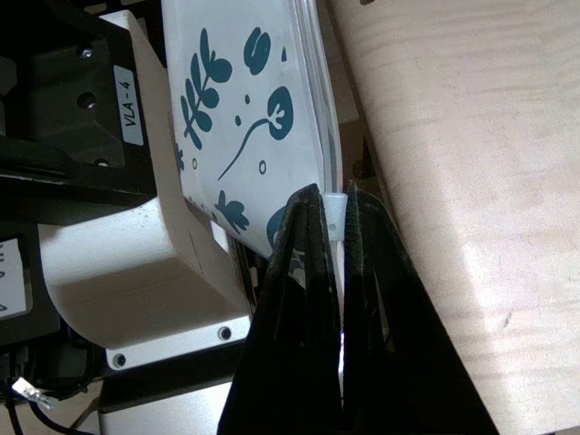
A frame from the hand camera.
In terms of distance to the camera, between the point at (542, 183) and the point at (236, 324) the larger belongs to the point at (236, 324).
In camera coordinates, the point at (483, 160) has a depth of 34.4 cm.
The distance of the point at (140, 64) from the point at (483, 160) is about 23.8 cm.
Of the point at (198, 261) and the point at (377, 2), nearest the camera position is the point at (198, 261).
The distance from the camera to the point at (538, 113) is 34.7 cm.
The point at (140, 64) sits 24.7 cm from the camera.
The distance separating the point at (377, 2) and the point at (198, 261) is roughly 26.3 cm.
